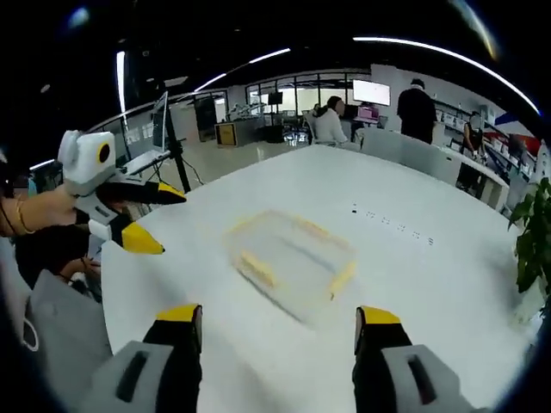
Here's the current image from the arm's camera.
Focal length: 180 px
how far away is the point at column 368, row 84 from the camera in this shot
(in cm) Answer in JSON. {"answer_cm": 181.3}
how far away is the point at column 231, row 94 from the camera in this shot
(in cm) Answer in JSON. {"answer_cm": 477.4}
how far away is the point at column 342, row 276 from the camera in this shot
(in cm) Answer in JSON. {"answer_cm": 26.3}
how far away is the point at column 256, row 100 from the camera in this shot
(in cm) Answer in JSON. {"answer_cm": 495.5}
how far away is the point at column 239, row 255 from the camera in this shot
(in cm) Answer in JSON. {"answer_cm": 32.4}
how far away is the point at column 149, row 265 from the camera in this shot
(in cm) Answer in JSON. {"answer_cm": 30.4}
